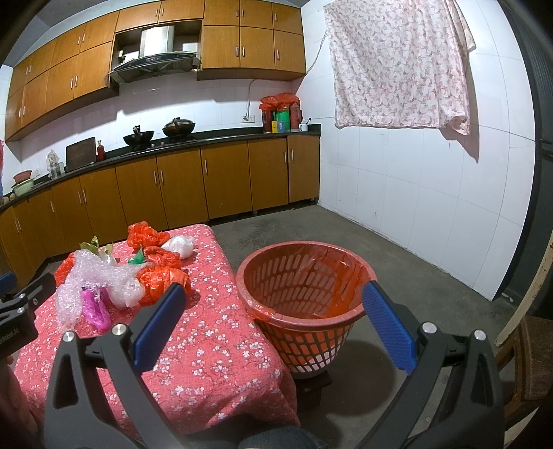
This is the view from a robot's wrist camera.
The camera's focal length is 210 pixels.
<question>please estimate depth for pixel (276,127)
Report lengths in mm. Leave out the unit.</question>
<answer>2022</answer>
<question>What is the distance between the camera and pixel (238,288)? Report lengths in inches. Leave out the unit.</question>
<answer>14.2</answer>
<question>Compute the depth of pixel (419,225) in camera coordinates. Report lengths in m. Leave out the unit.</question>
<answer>1.191</answer>
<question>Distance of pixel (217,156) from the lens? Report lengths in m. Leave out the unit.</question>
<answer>1.671</answer>
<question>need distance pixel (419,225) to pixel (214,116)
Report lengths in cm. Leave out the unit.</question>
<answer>215.5</answer>
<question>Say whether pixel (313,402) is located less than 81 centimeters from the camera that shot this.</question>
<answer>yes</answer>
